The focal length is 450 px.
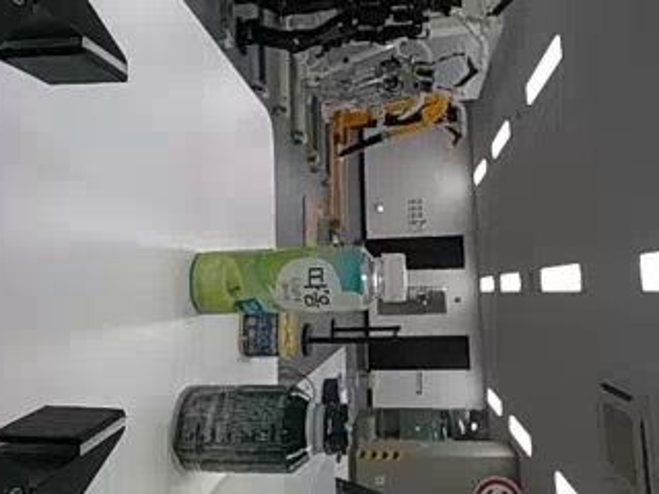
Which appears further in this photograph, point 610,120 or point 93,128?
point 610,120

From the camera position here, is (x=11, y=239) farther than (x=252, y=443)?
No

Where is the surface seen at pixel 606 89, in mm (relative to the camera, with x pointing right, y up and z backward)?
(2327, 1327, -3642)

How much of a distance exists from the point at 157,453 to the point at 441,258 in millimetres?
10017

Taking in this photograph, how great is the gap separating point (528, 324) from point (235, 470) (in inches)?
259.98

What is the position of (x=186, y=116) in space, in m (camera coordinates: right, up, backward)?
(-0.127, 0.116, -0.398)

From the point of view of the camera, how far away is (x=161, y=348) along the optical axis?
0.339 m

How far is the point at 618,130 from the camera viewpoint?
3.455 m

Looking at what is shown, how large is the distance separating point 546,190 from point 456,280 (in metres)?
4.848

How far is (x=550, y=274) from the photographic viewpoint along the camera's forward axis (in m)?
5.136

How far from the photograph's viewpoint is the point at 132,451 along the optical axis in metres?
0.299

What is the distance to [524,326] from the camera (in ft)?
20.890

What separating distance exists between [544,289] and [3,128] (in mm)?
5874

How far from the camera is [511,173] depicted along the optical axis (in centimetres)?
678.2

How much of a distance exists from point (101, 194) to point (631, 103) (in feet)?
13.030

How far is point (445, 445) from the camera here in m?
7.652

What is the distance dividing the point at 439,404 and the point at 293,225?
7.160 meters

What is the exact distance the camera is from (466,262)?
9.855 meters

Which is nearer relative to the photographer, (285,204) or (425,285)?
(285,204)

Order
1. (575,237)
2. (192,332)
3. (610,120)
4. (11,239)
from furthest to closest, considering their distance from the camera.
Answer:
(575,237) > (610,120) > (192,332) > (11,239)

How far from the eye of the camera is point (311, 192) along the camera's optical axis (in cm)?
487.5

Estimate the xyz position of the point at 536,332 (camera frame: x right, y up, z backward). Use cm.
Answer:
(273.0, -112.9, -578.2)

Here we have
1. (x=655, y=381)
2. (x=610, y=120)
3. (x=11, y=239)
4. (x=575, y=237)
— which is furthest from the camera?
(x=575, y=237)
